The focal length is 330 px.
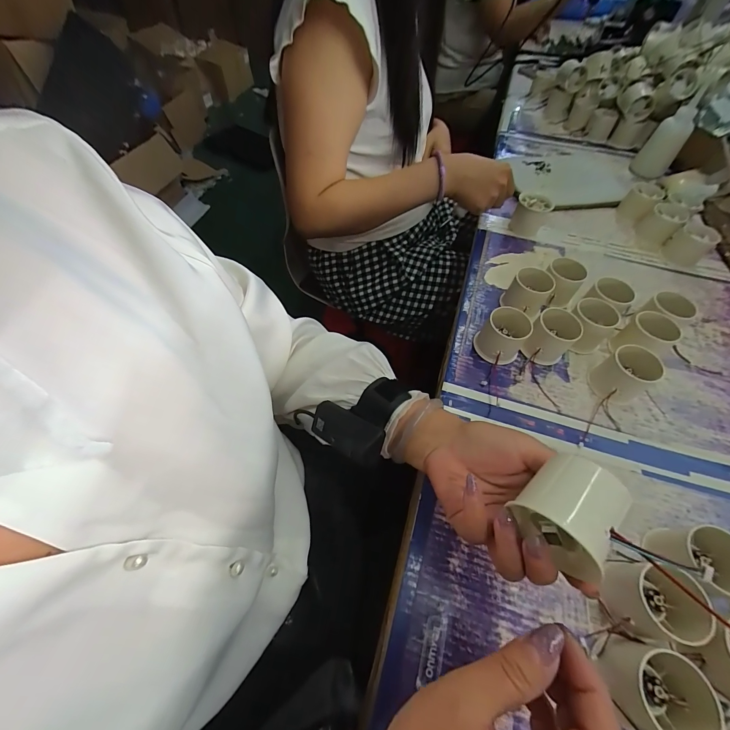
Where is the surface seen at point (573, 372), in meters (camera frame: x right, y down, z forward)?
(0.263, 0.010, 0.416)

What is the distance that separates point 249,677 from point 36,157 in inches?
15.27

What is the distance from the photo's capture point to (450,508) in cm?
25.3

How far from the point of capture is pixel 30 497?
0.138m

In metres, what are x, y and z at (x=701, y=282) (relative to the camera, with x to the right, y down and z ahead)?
(0.531, -0.130, 0.519)

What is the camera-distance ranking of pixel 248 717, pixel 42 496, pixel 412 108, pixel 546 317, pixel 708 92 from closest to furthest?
pixel 42 496
pixel 248 717
pixel 546 317
pixel 412 108
pixel 708 92

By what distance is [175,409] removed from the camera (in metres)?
0.200

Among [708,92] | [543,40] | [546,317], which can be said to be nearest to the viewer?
[546,317]

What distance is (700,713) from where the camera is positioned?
230mm

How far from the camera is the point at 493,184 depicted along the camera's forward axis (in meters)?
0.474

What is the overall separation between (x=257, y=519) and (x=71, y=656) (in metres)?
0.108

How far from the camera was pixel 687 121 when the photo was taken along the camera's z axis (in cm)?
61.7

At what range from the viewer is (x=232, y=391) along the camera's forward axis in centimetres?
22.4

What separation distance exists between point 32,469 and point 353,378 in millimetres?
223

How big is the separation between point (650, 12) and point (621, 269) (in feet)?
3.769

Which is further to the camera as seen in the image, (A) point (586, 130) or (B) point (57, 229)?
(A) point (586, 130)

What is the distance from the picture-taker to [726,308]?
49.2 centimetres

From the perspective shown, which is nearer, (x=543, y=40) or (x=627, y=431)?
(x=627, y=431)

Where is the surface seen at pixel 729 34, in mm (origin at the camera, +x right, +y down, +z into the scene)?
(734, -666, 662)

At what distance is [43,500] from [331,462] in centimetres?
29.2

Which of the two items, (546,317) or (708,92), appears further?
(708,92)

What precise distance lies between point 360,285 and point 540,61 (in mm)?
1075

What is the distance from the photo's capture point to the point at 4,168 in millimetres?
154
